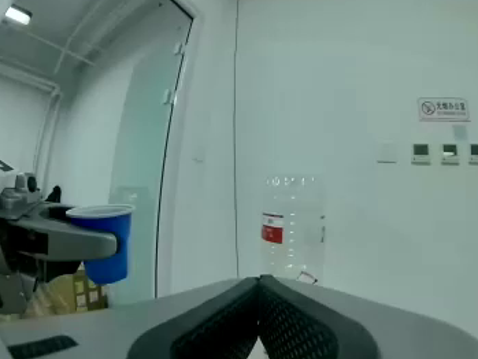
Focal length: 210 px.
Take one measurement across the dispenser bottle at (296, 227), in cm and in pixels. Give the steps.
True span ≈ 22.7 cm
Opposite edges: (262, 227), (323, 227)
Apparent span = 323 − 262 = 61 px
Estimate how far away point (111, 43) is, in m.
2.23
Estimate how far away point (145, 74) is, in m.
1.34
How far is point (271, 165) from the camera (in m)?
1.09
